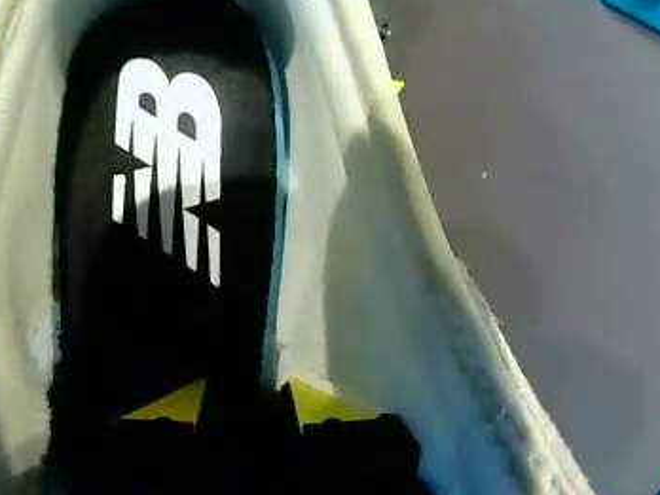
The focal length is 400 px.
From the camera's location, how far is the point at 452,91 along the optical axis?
160 mm

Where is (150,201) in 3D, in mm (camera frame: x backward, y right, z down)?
(-99, -48, -12)

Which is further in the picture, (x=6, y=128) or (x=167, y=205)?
(x=167, y=205)

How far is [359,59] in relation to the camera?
0.188 feet

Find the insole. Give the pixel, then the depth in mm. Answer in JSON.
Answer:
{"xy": [167, 203], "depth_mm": 100}

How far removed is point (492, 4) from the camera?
0.565 ft

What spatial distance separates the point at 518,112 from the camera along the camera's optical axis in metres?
0.169

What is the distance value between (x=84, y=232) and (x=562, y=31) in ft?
0.867

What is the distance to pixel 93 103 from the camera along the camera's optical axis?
90 mm

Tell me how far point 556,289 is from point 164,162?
0.176 m

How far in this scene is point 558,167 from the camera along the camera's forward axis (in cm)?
17.4

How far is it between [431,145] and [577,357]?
5.24 inches

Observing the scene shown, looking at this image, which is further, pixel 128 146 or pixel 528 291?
pixel 528 291

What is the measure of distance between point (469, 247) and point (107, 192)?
0.437 ft

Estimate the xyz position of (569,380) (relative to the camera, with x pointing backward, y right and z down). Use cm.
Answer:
(-17.2, 12.8, 6.7)

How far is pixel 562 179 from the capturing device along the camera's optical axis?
17.5cm

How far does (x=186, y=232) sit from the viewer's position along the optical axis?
102mm
